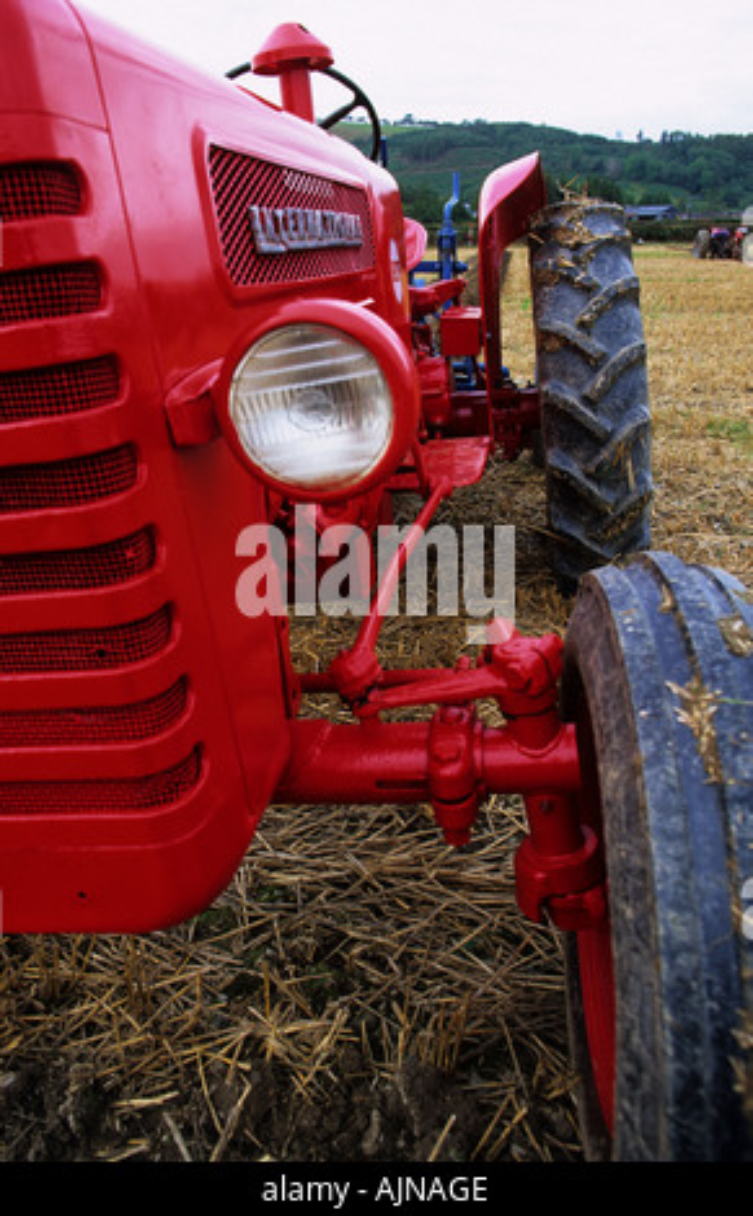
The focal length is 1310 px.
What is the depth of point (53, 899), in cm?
124.7
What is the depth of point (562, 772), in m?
1.401
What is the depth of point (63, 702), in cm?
117.6
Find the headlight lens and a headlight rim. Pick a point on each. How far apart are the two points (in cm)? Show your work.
Headlight lens: pixel (311, 407), depth ≈ 119.1 cm
Headlight rim: pixel (386, 363), depth ≈ 116.2 cm
Gap across the image ≈ 7.6 cm
Depth gap = 119.1 − 116.2 = 2.9 cm
Distance = √(gap across the image² + depth gap²) = √(7.6² + 2.9²) = 8.1 cm
